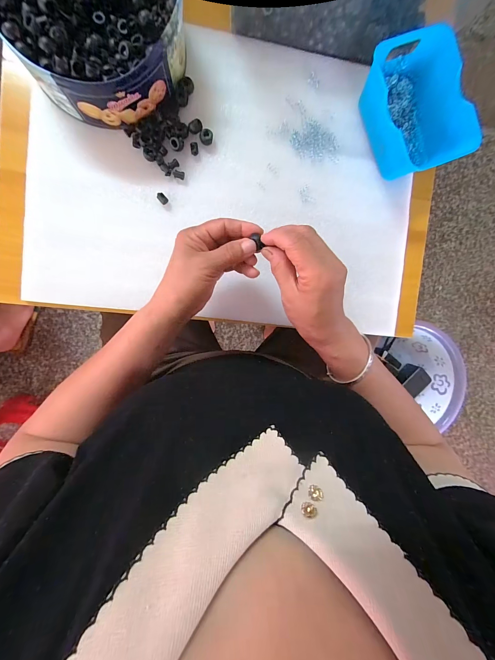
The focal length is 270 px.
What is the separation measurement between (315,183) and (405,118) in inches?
5.97

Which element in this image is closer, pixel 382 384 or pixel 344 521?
pixel 344 521

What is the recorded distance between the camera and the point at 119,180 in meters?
0.334

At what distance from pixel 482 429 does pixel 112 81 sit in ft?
4.653

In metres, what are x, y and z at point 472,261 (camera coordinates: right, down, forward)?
(0.796, -0.245, 0.940)

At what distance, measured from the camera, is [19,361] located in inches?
31.89

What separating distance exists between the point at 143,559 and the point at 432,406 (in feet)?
2.519

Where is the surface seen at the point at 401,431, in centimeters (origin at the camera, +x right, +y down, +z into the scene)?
(17.4, 11.4, 30.7)

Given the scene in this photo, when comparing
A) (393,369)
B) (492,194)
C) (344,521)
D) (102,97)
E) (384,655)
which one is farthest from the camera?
(492,194)

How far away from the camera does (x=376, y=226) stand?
38.3 cm

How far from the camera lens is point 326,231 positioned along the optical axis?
0.378 metres

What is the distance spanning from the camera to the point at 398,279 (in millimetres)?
391

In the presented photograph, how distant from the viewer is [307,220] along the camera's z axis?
0.373 m

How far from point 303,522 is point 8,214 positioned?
0.461 metres

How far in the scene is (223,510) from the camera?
16.0cm

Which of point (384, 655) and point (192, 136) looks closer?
point (384, 655)

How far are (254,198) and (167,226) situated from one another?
0.407 ft

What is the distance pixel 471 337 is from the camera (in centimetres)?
97.2

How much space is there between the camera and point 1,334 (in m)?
0.762

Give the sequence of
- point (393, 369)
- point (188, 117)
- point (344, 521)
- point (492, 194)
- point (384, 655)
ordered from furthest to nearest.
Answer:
point (492, 194)
point (393, 369)
point (188, 117)
point (344, 521)
point (384, 655)

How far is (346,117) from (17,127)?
1.413 feet

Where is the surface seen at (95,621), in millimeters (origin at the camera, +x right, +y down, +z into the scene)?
(-67, 128, 121)
